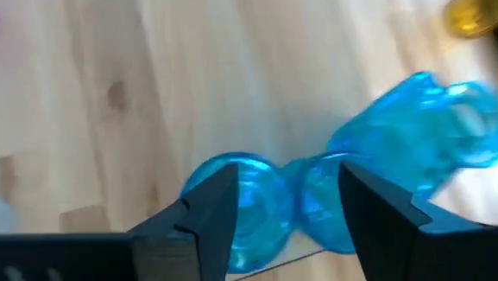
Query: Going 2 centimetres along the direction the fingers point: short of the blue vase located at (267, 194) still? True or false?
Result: true
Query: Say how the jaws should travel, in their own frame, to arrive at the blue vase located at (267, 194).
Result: The fingertips will meet the blue vase located at (267, 194) after a gripper-frame move of 0.8 centimetres to the left, 3.8 centimetres down and 4.2 centimetres forward.
